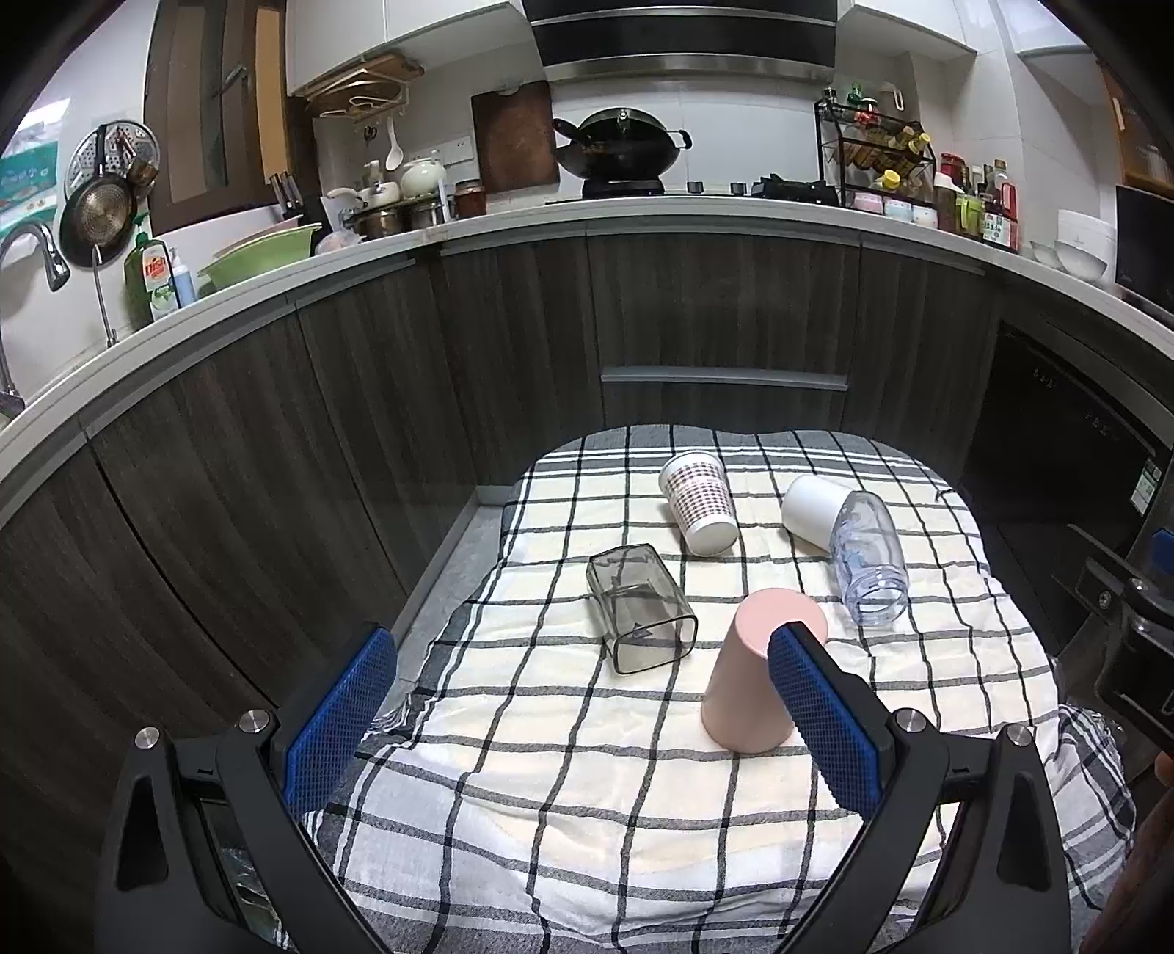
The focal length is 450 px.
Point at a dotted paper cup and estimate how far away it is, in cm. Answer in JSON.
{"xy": [695, 485], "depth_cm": 44.1}
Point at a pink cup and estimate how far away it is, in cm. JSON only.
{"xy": [743, 713], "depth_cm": 24.8}
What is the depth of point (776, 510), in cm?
48.6
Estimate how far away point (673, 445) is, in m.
0.624
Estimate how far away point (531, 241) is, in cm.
87.1
